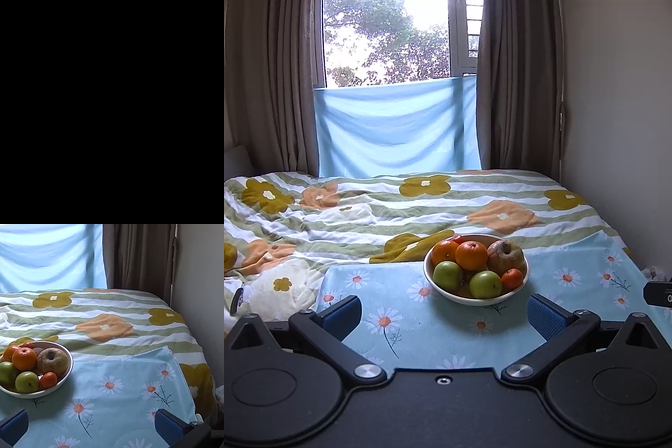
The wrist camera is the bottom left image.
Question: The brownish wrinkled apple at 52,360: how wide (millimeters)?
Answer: about 76 millimeters

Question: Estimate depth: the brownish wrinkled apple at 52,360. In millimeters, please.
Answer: about 448 millimeters

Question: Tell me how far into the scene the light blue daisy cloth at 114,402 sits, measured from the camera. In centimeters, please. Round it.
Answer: about 43 centimeters

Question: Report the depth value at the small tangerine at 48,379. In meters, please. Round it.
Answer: about 0.42 meters

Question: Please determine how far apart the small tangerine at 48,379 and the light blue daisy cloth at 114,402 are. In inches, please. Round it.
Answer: about 6 inches

